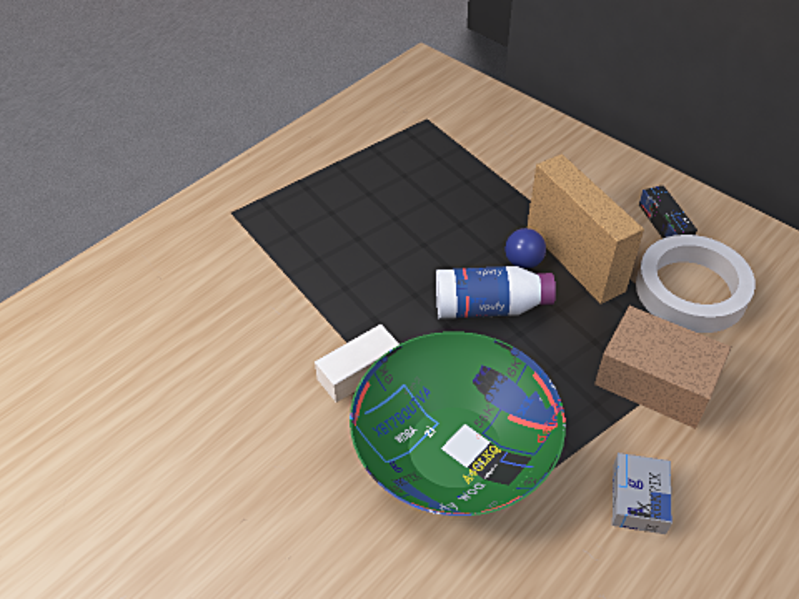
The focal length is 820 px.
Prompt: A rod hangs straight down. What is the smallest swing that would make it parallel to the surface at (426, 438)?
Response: Roughly 90°.

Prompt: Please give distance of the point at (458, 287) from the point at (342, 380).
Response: Roughly 138 mm.

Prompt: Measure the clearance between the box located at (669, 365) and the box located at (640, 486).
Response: Roughly 53 mm.

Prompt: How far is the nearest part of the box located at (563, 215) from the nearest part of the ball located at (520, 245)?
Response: Roughly 12 mm.

